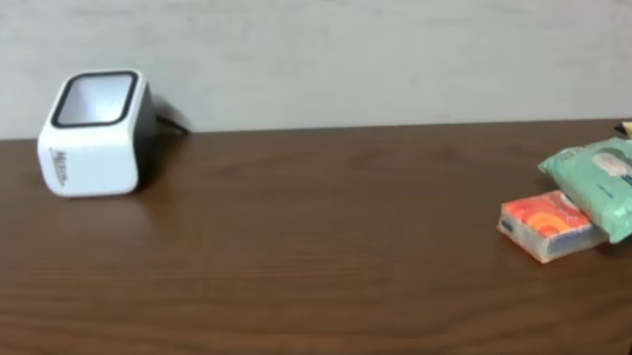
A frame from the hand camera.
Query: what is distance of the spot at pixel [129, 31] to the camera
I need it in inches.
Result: About 23.1 in.
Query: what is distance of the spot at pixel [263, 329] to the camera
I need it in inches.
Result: About 13.4 in.
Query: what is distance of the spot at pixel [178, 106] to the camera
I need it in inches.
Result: About 24.6 in.
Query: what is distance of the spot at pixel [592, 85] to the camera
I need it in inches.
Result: About 23.3 in.
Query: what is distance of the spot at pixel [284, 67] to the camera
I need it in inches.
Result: About 23.4 in.
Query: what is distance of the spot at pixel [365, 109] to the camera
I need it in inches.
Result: About 24.2 in.
